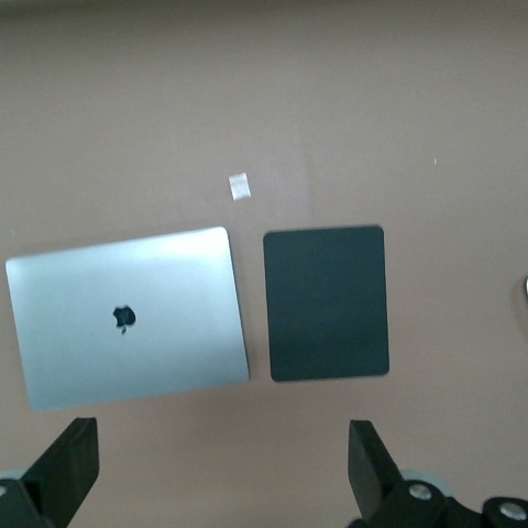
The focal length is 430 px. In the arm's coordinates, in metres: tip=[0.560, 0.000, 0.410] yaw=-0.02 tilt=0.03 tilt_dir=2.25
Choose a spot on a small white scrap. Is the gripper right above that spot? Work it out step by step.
Small white scrap: pixel (239, 182)
Spot straight below the gripper: (249, 294)
Error right in the picture ≈ -0.011 m
Error up in the picture ≈ 0.152 m
Picture right, in the arm's axes = (cos(yaw), sin(yaw)) = (cos(-0.02), sin(-0.02)) = (1.000, -0.020)
Picture up, in the arm's axes = (-sin(yaw), cos(yaw)) = (0.020, 1.000)
Move = error right * picture right + error up * picture up = -0.011 * (1.000, -0.020) + 0.152 * (0.020, 1.000) = (-0.008, 0.152) m
Goal = tip + move = (0.560, 0.000) + (-0.008, 0.152) = (0.552, 0.152) m
Length of the move = sqrt((-0.008)^2 + 0.152^2) = 0.152 m
Lined up (within 0.02 m)? 0.152 >= 0.02, so no
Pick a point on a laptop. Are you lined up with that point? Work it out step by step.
Laptop: pixel (133, 318)
Spot straight below the gripper: (249, 294)
Error right in the picture ≈ -0.156 m
Error up in the picture ≈ -0.028 m
Picture right, in the arm's axes = (cos(yaw), sin(yaw)) = (cos(-0.02), sin(-0.02)) = (1.000, -0.020)
Picture up, in the arm's axes = (-sin(yaw), cos(yaw)) = (0.020, 1.000)
Move = error right * picture right + error up * picture up = -0.156 * (1.000, -0.020) + (-0.028) * (0.020, 1.000) = (-0.157, -0.025) m
Goal = tip + move = (0.560, 0.000) + (-0.157, -0.025) = (0.403, -0.025) m
Length of the move = sqrt((-0.157)^2 + (-0.025)^2) = 0.159 m
Lined up (within 0.02 m)? 0.159 >= 0.02, so no
